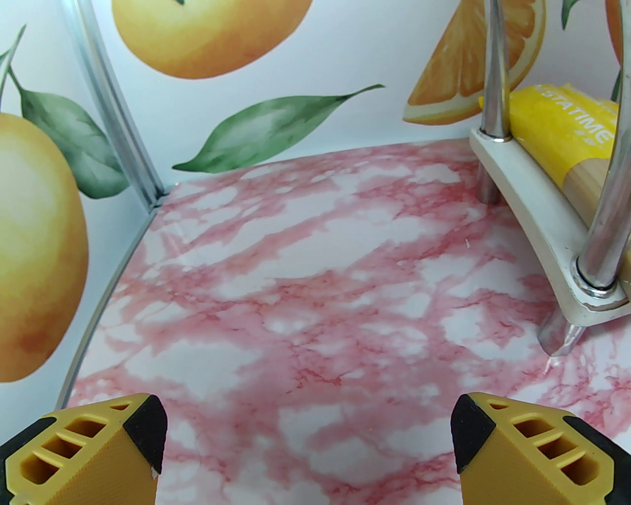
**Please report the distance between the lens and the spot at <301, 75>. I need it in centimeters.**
36.4 cm.

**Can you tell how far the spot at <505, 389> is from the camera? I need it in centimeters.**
15.1 cm.

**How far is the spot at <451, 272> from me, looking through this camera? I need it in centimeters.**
22.3 cm.

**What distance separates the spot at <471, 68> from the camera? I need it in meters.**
0.329 m.

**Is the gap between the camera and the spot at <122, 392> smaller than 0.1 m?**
Nope.

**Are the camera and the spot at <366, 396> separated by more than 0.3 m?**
Nope.

